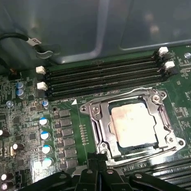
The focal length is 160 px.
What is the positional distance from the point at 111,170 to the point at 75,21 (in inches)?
5.25

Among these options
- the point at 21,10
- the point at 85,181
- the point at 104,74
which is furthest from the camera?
the point at 104,74

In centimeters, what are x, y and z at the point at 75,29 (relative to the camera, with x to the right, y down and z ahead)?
(-2.0, -6.7, 16.3)

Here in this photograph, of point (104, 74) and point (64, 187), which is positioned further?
point (104, 74)

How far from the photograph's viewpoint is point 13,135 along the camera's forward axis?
0.557 ft

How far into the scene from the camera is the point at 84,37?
177 mm

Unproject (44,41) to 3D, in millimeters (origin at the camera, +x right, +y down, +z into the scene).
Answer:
(-53, -57, 169)

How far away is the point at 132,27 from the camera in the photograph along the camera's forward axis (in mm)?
176

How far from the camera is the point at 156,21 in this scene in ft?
0.573

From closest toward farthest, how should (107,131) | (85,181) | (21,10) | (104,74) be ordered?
(85,181), (21,10), (107,131), (104,74)

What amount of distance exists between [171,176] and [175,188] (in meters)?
0.078

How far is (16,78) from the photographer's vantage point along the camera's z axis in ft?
0.639

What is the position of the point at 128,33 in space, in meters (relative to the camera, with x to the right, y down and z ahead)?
(0.037, -0.069, 0.184)

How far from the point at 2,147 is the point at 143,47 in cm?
20.3

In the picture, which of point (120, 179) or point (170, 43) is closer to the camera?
point (120, 179)

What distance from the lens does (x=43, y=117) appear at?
0.171m

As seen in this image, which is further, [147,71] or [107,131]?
[147,71]

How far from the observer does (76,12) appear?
0.146 metres

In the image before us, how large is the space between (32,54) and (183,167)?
0.657ft

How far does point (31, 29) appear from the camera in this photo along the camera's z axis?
5.98 inches

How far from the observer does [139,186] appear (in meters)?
0.103

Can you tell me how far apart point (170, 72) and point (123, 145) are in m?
0.100

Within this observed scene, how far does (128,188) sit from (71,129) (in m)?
0.094
